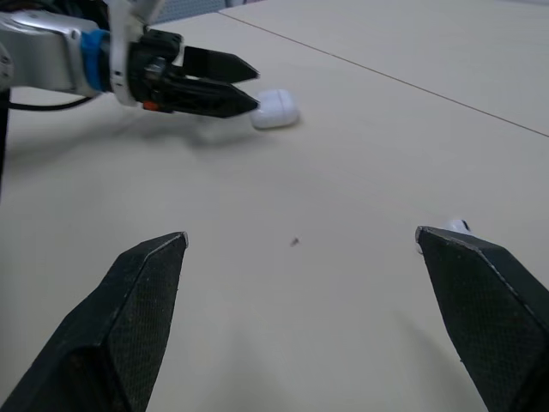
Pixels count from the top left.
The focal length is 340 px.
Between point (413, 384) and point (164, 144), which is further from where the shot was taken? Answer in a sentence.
Point (164, 144) lies farther out.
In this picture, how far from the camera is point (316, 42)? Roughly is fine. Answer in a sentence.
Its depth is about 47 cm.
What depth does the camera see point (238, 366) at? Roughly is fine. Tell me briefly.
Around 14 cm.
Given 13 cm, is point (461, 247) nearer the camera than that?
yep
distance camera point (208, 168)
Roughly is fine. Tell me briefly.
26 cm, roughly.
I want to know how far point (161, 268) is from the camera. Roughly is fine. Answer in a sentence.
Point (161, 268) sits about 8 cm away.
